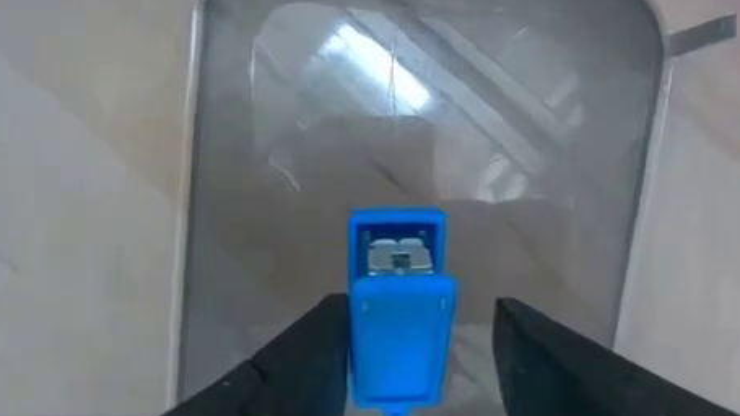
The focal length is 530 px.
gripper tip distance to the grey bin at x=420, y=145: 0.051 m.
